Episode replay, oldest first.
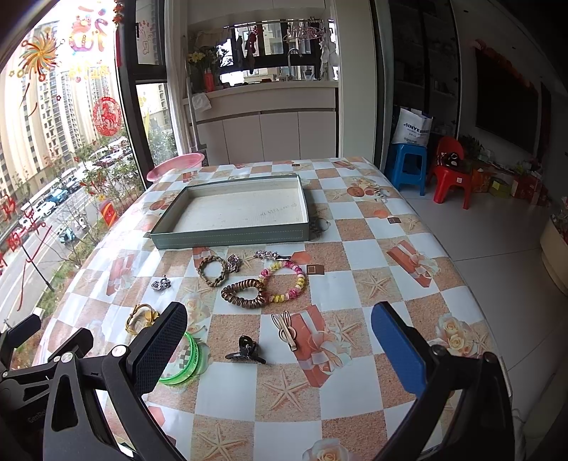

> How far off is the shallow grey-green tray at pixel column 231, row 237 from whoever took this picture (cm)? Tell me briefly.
I'd say 36.2 cm.
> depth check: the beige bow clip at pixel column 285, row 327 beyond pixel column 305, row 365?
Yes.
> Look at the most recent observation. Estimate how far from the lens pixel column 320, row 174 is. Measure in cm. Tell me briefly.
Looks like 58.7 cm.
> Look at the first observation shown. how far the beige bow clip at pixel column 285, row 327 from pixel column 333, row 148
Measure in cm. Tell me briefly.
About 165.8 cm.
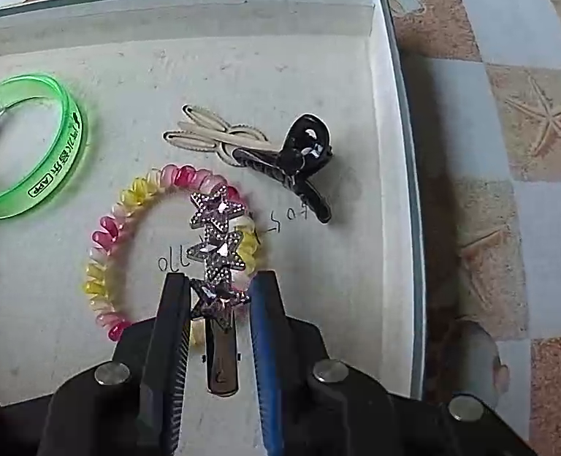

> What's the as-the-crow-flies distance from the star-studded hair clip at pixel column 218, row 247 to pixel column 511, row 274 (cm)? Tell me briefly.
Just about 11.4 cm.
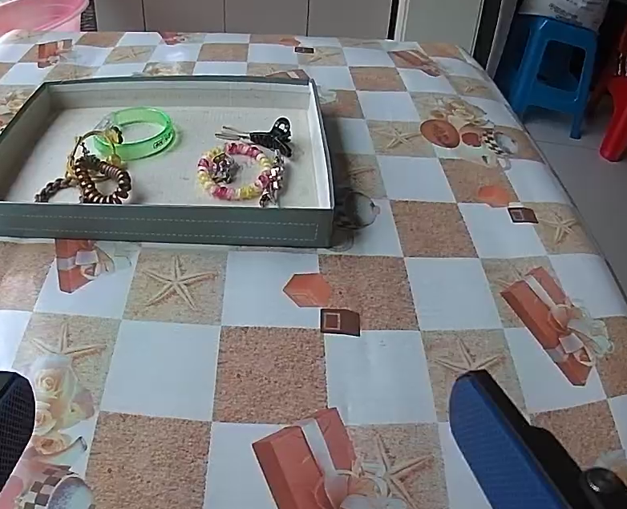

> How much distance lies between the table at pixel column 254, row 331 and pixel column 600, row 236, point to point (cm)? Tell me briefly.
~140.5 cm
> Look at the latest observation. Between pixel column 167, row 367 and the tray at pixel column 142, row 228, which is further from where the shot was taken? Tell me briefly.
It would be the tray at pixel column 142, row 228.
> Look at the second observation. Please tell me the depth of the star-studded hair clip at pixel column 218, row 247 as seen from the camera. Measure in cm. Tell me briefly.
16.2 cm from the camera.
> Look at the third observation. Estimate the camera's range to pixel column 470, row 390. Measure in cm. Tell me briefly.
Roughly 10.0 cm from the viewpoint.
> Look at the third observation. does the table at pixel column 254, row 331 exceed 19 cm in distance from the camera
Yes.
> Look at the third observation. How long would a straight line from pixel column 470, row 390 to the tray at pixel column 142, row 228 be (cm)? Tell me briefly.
Roughly 28.8 cm in a straight line.
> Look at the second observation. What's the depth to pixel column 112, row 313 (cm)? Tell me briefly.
It's 15.3 cm away.
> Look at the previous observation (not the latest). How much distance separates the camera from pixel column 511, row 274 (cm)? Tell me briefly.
Its depth is about 16.0 cm.
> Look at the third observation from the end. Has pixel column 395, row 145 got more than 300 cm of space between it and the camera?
No.
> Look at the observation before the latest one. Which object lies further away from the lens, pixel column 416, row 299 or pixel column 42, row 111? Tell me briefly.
I think pixel column 42, row 111.
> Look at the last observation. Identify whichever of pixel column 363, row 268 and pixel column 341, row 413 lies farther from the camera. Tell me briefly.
I think pixel column 363, row 268.
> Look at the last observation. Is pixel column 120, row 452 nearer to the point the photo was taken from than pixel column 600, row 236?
Yes.
